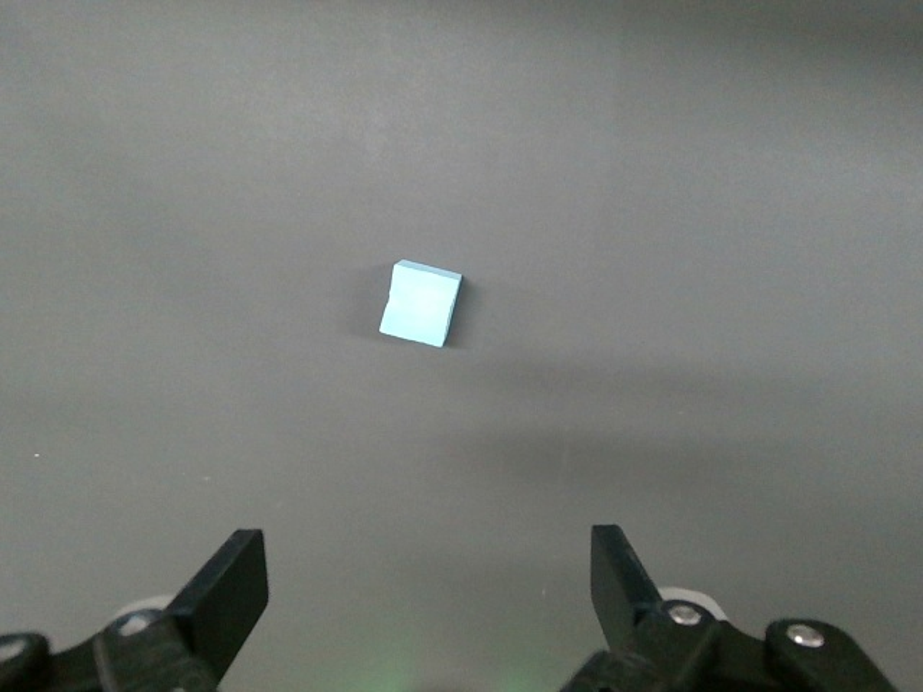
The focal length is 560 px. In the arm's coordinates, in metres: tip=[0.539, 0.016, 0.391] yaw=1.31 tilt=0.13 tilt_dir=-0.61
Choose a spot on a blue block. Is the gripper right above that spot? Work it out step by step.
Blue block: pixel (424, 291)
Spot straight below the gripper: (473, 331)
Gap right in the picture ≈ -0.038 m
Gap up in the picture ≈ 0.047 m
Picture right, in the arm's axes = (cos(yaw), sin(yaw)) = (cos(1.31), sin(1.31)) = (0.258, 0.966)
Picture up, in the arm's axes = (-sin(yaw), cos(yaw)) = (-0.966, 0.258)
Move = gap right × picture right + gap up × picture up = -0.038 × (0.258, 0.966) + 0.047 × (-0.966, 0.258) = (-0.055, -0.025) m
New position = tip + move = (0.539, 0.016) + (-0.055, -0.025) = (0.484, -0.009) m
Distance to move = √((-0.055)² + (-0.025)²) = 0.060 m
Lined up (within 0.02 m)? 0.060 ≥ 0.02, so no
